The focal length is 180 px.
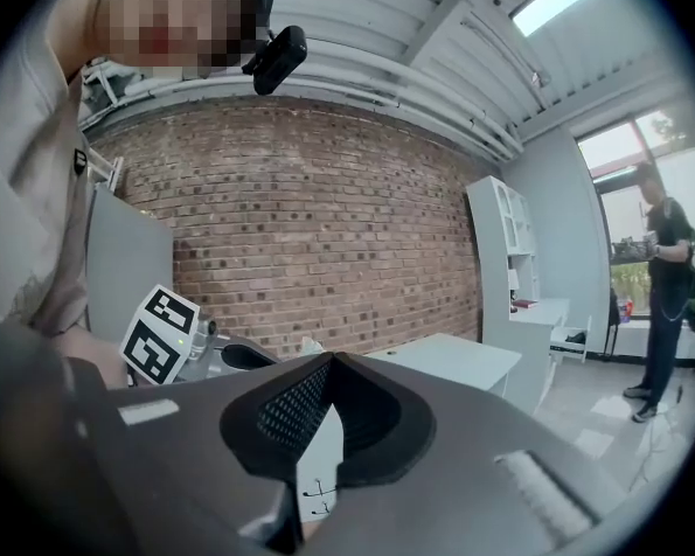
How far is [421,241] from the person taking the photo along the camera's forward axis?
45.27 inches

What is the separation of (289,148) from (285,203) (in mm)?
369

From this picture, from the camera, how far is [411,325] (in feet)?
3.62

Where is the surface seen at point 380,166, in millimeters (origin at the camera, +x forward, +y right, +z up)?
(1063, 229, 755)

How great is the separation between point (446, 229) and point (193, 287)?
5.516 ft

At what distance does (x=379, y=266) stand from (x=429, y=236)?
48.0 cm

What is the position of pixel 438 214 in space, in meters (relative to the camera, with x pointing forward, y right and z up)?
(1.224, 0.702, 0.481)

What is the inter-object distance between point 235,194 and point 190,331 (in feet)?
2.92

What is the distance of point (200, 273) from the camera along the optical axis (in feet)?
2.33

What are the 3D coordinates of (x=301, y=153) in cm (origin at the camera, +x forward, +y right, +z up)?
(88.7, -26.6, 73.8)

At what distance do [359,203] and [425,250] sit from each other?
0.56 metres

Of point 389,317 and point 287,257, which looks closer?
point 287,257

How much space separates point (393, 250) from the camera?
3.508 ft

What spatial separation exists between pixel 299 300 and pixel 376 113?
1527 millimetres

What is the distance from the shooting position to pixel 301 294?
880 millimetres

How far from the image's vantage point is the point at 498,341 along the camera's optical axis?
1.15 m

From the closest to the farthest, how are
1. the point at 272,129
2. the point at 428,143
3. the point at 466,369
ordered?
the point at 466,369, the point at 272,129, the point at 428,143

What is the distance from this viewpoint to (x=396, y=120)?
114.9cm

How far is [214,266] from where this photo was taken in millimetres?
734

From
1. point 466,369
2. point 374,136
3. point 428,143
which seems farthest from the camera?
point 428,143

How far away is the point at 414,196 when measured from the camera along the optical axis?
3.766 ft

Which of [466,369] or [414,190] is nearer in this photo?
[466,369]

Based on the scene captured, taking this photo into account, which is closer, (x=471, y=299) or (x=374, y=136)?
(x=374, y=136)
